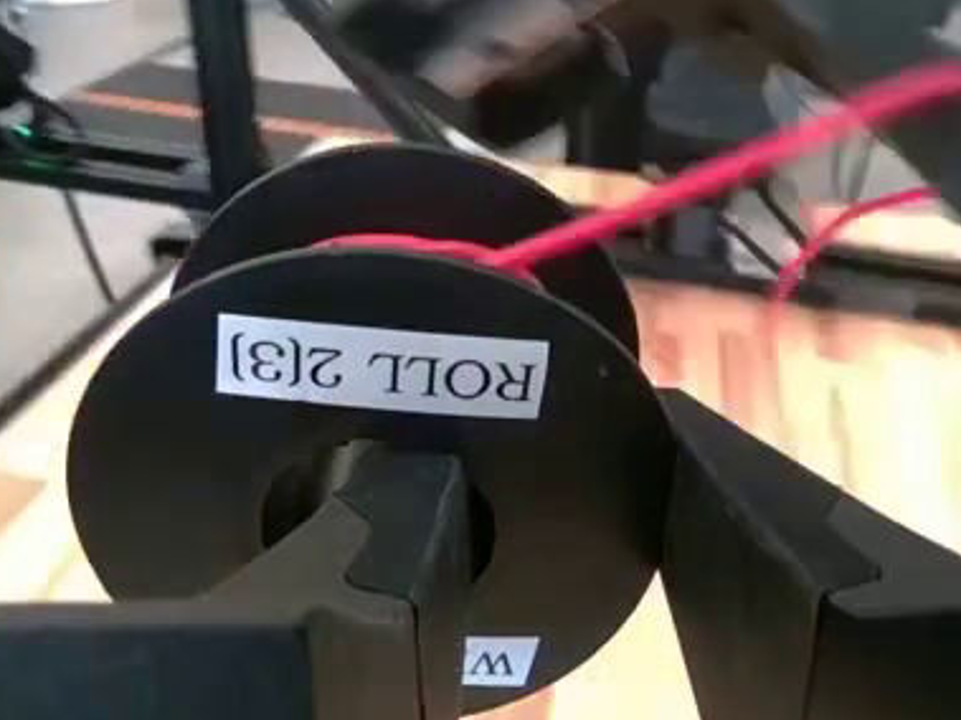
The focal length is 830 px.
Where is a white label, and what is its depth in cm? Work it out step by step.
Pixel: (287, 361)
Edge pixels: (218, 354), (544, 382)
Apparent size = √((544 − 218)² + (382 − 354)²) = 327 px
Physical size ≈ 3.4 cm
Depth = focal length × physical size ÷ apparent size = 830 × 3.4 ÷ 327 = 8.6 cm
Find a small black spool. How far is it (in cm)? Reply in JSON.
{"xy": [181, 452], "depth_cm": 9.0}
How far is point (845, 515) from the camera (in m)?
0.070
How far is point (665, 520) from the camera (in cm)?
9.4
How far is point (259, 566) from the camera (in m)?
0.062
